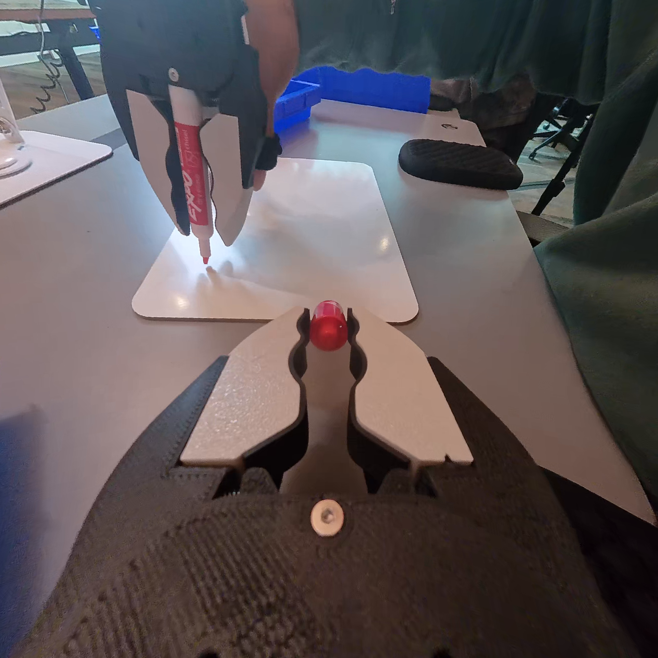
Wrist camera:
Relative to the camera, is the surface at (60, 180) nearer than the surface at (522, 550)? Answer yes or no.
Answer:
no
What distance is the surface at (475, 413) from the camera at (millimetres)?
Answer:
Looks like 75 millimeters.
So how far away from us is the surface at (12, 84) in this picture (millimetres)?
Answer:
About 2596 millimeters.
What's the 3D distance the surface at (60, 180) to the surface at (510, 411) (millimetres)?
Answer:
About 513 millimeters apart.
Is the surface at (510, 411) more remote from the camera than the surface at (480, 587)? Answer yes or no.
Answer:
yes
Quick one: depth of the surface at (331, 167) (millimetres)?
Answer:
Estimated at 408 millimeters.
